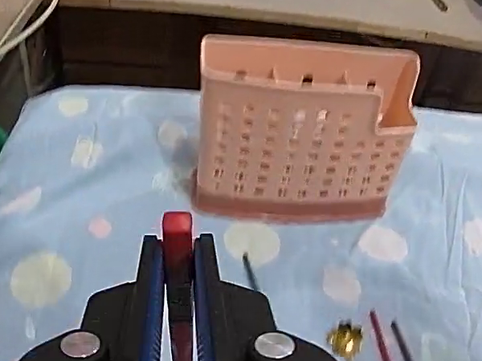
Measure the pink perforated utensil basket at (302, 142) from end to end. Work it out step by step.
True size ≈ 16.2 cm
Edges: (300, 222), (311, 41)
Apparent size = √((311 - 300)² + (222 - 41)²) = 181 px
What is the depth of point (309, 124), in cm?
37.3
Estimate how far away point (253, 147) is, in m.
0.392
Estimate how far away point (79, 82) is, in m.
0.938
